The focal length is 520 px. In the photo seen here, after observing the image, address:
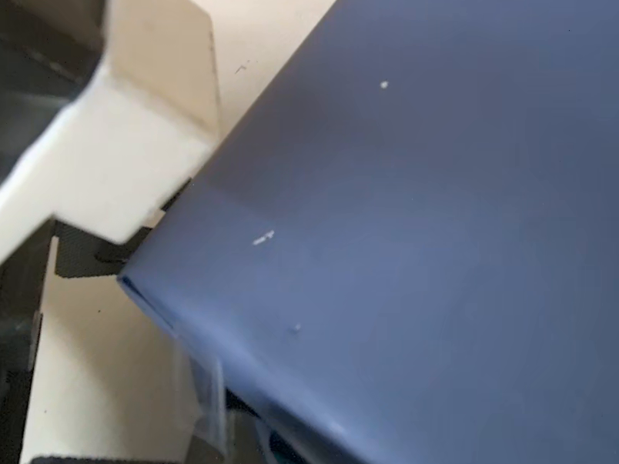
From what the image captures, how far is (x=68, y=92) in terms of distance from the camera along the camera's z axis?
0.187 ft

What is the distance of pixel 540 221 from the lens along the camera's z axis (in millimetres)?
105

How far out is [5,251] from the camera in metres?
0.073

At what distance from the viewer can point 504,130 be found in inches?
4.54

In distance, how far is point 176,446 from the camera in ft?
0.604

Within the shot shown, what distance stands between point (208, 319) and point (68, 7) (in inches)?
2.80

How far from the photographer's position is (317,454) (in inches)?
3.99

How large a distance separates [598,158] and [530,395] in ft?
0.147

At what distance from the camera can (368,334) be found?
0.104 metres

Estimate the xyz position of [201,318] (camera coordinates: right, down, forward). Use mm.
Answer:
(-24, 17, 114)

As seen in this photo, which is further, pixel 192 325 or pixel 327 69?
pixel 327 69

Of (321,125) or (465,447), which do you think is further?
(321,125)

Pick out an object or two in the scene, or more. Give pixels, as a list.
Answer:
- thin clear tape strip (211, 398)

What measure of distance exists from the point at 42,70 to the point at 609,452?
0.093 metres

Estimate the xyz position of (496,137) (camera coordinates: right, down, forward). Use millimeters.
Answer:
(38, -20, 115)

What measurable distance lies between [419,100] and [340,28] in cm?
3.4

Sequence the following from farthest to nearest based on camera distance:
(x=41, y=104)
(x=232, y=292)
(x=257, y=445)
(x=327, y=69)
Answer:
1. (x=327, y=69)
2. (x=232, y=292)
3. (x=257, y=445)
4. (x=41, y=104)

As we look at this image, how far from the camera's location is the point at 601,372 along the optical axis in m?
0.093
